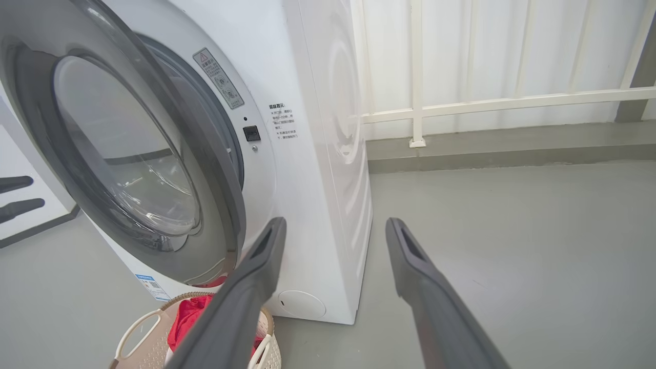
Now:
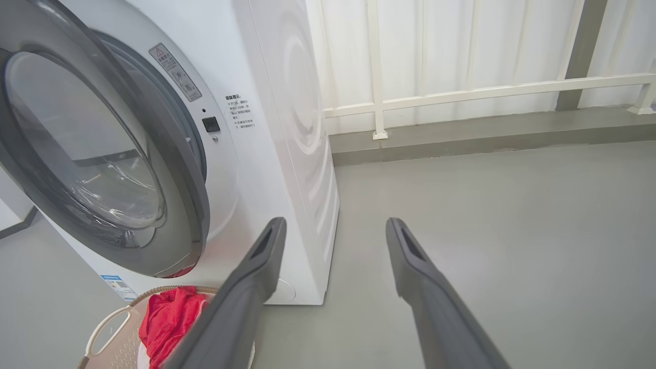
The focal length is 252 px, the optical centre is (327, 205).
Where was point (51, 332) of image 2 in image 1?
[86, 325]
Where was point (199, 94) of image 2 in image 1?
[241, 102]
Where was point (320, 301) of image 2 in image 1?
[351, 320]
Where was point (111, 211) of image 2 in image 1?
[149, 215]
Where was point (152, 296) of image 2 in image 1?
[183, 301]
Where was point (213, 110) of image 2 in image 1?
[255, 119]
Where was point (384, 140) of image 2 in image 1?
[421, 148]
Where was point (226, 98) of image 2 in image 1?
[270, 107]
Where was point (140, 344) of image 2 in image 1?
[168, 349]
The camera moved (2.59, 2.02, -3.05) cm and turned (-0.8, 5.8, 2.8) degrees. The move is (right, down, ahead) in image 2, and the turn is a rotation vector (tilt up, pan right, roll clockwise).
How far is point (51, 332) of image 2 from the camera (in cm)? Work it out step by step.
Same point in image 1: (86, 325)
Lens distortion: too large to triangulate
Estimated depth ~ 70.8 cm
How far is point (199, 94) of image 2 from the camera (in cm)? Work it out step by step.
Same point in image 1: (241, 102)
Lens distortion: small
With the camera's turn undone = (241, 102) rotated by (0.8, -5.8, -2.8) degrees = (205, 99)
Disparity in x = 205 - 199 = 6 px, too small to triangulate
Estimated depth ~ 36.4 cm
